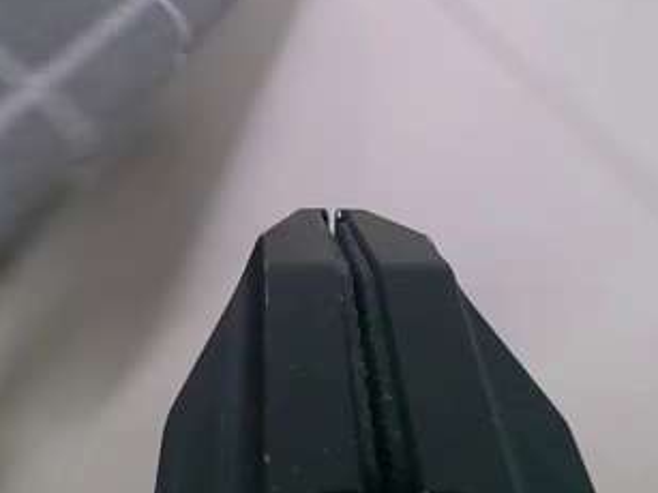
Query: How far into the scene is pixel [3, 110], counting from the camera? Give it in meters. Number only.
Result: 0.104
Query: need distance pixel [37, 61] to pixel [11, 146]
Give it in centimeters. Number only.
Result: 1.6
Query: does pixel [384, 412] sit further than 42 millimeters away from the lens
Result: yes
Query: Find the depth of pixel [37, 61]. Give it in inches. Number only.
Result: 4.4
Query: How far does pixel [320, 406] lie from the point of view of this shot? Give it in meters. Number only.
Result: 0.064
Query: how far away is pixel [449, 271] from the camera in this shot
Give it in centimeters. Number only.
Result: 7.8
